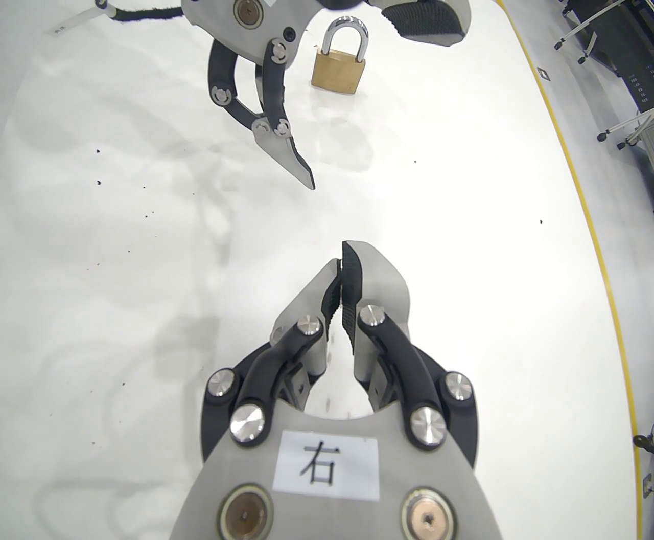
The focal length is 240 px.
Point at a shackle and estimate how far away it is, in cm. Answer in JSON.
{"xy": [346, 21], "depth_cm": 18.5}
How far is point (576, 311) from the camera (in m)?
0.24
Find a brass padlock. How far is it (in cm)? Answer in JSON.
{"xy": [337, 72], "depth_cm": 22.3}
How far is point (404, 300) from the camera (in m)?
0.09
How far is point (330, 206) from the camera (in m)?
0.21
